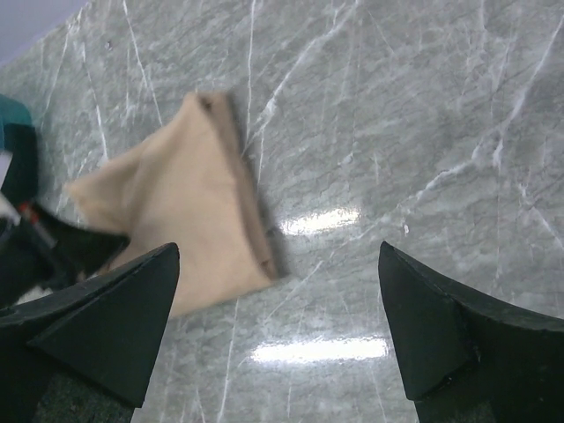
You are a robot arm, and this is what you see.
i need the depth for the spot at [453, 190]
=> 28.4 cm
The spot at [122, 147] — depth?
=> 46.6 cm
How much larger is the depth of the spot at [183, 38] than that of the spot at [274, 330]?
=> 7.6 cm
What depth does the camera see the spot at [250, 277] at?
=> 35.3 cm
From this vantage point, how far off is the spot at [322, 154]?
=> 33.7 cm
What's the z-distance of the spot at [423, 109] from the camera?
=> 29.7 cm
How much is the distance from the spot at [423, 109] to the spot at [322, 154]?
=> 9.8 cm
